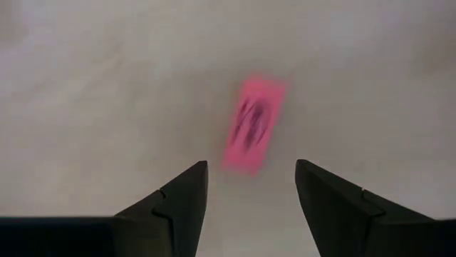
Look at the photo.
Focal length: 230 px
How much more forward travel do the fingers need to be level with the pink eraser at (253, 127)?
0.9 in.
